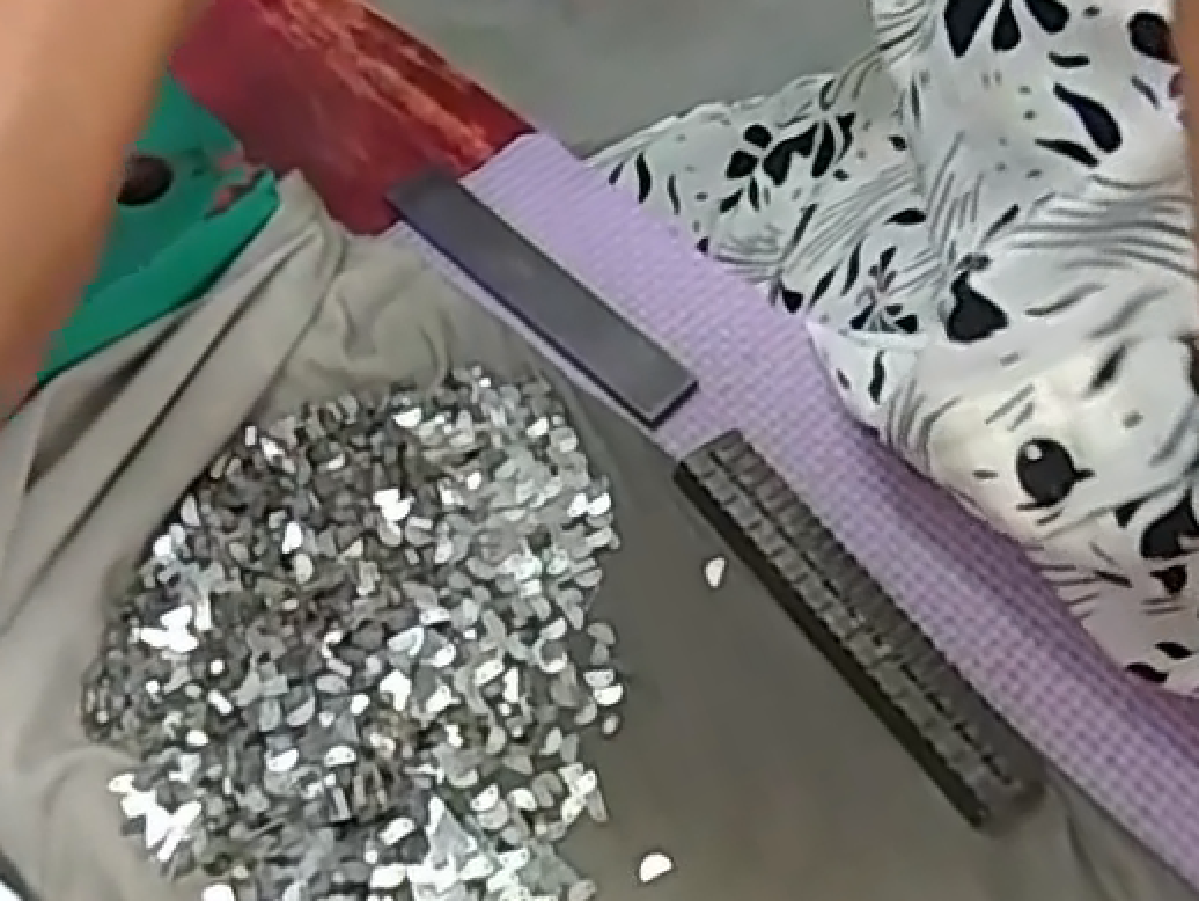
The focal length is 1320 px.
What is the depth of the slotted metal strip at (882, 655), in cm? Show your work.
Endpoints: (705, 444), (1023, 810)
Actual size ≈ 10.8 cm
Apparent size = √((1023 - 705)² + (810 - 444)²) = 485 px
Distance from the camera = focal length · actual size / apparent size = 1320 · 10.8 / 485 = 29.4 cm
